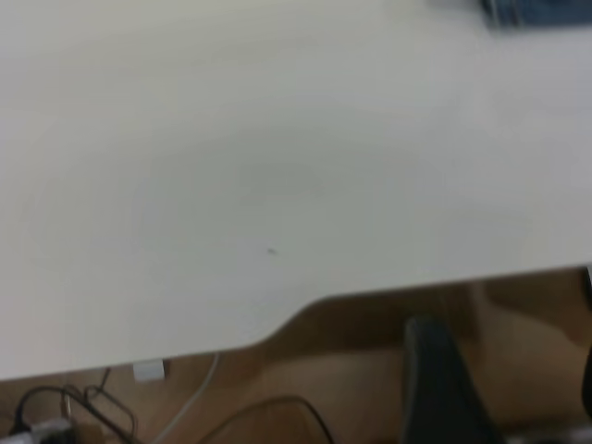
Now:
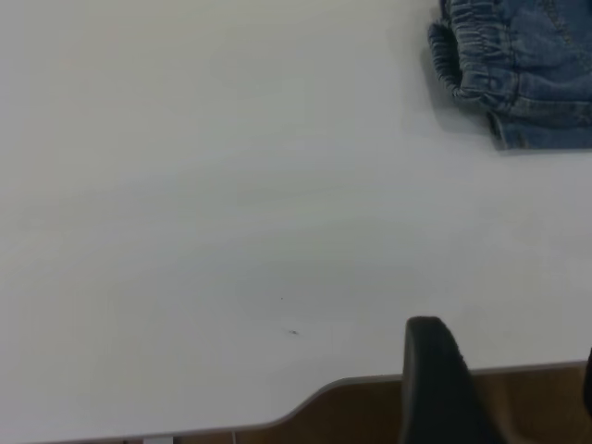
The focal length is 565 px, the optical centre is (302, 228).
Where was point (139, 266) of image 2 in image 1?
[97, 183]
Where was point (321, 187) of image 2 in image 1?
[291, 82]
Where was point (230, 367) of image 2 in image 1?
[207, 287]
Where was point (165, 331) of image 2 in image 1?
[134, 252]
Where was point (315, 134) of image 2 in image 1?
[282, 17]
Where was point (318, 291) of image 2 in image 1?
[294, 201]
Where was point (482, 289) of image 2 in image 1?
[466, 190]
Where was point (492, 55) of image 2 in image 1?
out of view
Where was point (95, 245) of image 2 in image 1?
[46, 161]
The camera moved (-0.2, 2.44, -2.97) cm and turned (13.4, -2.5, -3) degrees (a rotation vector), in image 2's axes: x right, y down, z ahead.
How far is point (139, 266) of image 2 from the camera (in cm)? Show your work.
In image 1: (97, 183)
Lens distortion: small
With the camera's turn undone = (97, 183) rotated by (-13.4, 2.5, 3) degrees = (122, 306)
Parallax in y = 306 - 266 = 40 px
Pixels from centre = 306 - 228 = 78 px
Depth = (focal length * move down - pixels from centre * move ahead) / parallax = (565 * 2.44 - 78 * (-2.97)) / 40 = (1378.6 - (-231.66)) / 40 = 1610.26 / 40 = 40.3 cm
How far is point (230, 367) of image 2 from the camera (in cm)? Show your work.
In image 1: (207, 287)
Lens distortion: small
With the camera's turn undone = (207, 287) rotated by (-13.4, 2.5, 3) degrees = (221, 421)
Parallax in y = 421 - 367 = 54 px
Pixels from centre = 421 - 228 = 193 px
Depth = (focal length * move down - pixels from centre * move ahead) / parallax = (565 * 2.44 - 193 * (-2.97)) / 54 = (1378.6 - (-573.21)) / 54 = 1951.81 / 54 = 36.1 cm
